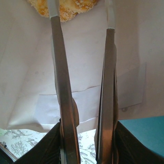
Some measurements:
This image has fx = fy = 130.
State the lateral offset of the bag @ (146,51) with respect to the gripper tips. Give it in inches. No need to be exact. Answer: About 4 in to the right, I think.
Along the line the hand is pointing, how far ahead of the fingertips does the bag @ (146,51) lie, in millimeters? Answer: Approx. 152 mm.
